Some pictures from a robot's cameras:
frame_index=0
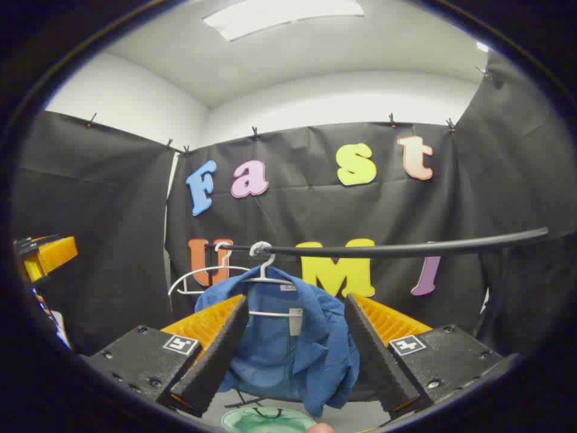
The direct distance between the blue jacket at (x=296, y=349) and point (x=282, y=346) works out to 1.6 inches.
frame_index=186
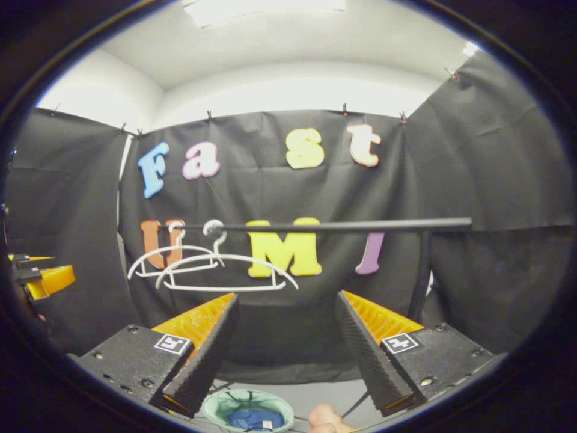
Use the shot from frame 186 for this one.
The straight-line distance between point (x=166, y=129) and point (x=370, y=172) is 49.3 inches.
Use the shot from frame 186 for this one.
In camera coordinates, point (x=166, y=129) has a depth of 35.8 inches.
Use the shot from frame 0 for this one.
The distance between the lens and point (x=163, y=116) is 56.0 inches.
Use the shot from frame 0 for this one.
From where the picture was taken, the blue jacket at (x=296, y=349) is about 13.3 inches away.
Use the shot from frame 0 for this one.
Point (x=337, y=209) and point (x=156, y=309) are 43.2 inches apart.
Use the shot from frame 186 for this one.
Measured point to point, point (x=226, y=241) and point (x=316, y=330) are 29.8 inches apart.
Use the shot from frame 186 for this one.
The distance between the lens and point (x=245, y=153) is 37.1 inches.
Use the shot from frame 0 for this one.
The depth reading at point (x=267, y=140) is 40.3 inches.
